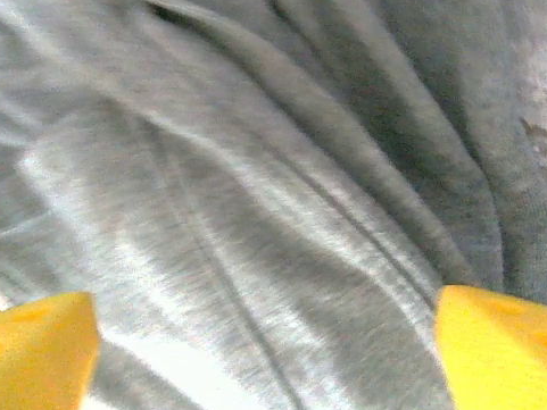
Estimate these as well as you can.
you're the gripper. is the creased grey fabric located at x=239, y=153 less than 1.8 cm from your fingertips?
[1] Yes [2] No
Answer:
2
